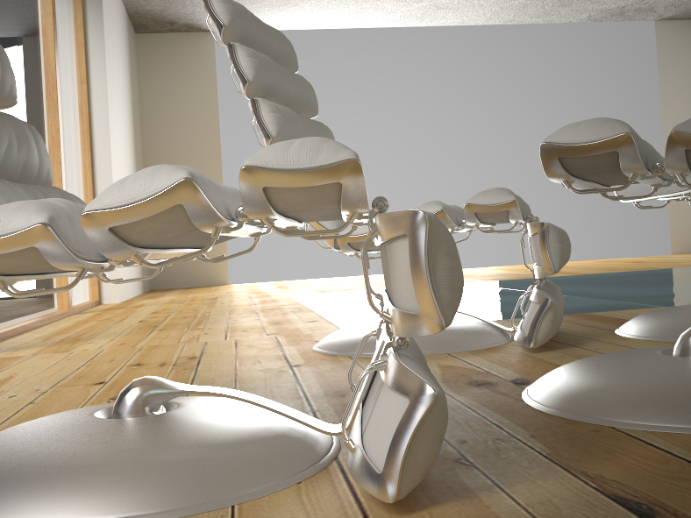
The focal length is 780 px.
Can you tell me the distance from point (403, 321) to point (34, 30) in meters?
3.67

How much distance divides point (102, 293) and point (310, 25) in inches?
141

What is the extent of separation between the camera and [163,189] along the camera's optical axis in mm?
772

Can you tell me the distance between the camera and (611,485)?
32.8 inches

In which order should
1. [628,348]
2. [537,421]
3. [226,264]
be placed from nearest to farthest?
[537,421] → [628,348] → [226,264]

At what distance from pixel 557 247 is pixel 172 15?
5.85 metres

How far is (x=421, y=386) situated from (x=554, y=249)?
109 cm

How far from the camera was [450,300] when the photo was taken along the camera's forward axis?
2.56ft

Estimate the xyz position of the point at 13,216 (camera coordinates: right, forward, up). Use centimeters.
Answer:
(-34, 79, 4)

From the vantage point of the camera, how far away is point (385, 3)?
6.90 m

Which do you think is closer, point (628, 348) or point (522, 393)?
point (522, 393)

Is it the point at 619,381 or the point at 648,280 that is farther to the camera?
the point at 648,280

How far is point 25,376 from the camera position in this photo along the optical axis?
1.93 metres

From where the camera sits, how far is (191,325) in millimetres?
3121

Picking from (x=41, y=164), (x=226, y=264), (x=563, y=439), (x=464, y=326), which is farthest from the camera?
(x=226, y=264)

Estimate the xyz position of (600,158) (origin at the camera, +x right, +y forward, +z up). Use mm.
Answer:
(352, 1077, 140)

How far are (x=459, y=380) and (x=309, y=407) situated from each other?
328mm

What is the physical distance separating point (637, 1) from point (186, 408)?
7476mm

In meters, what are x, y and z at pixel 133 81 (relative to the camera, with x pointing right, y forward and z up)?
(-1.90, 6.90, 1.59)

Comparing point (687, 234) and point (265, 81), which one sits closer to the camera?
point (265, 81)

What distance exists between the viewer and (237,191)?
44.9 inches

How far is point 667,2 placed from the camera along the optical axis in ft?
24.5

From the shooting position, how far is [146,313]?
404 cm
